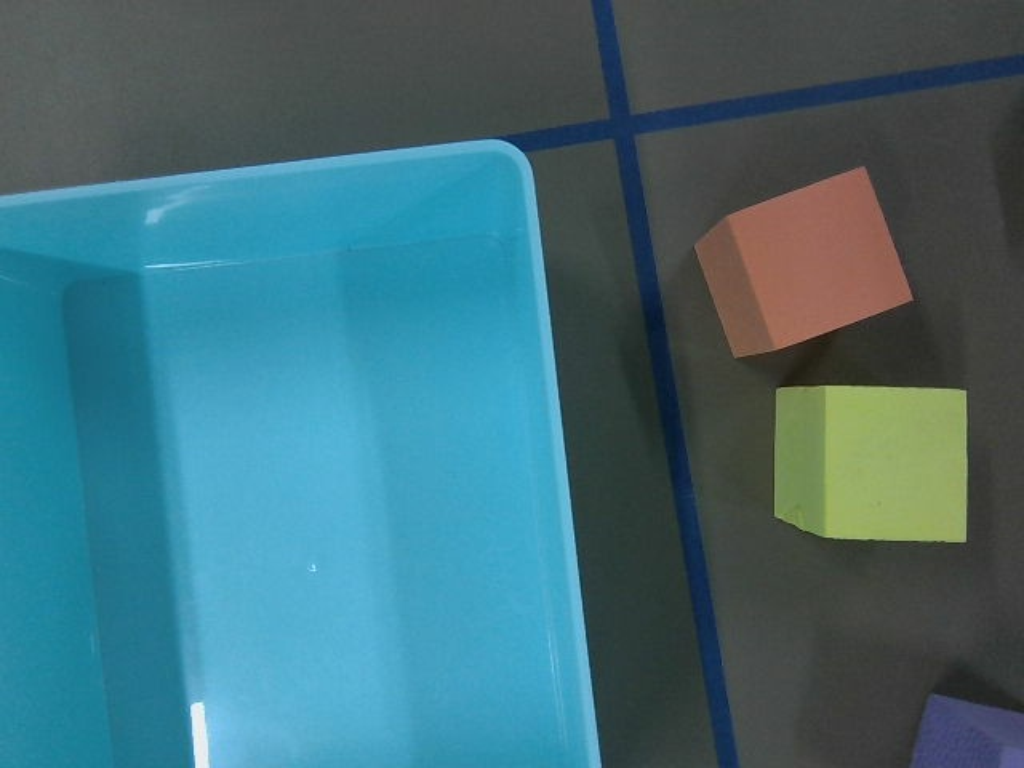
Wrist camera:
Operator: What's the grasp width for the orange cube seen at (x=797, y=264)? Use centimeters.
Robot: 8.0 cm
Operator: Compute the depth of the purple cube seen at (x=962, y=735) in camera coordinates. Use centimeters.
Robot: 33.6 cm
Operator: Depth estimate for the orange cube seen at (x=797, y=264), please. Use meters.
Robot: 0.314 m
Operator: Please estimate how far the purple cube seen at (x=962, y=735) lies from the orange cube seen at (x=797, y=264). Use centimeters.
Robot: 22.8 cm
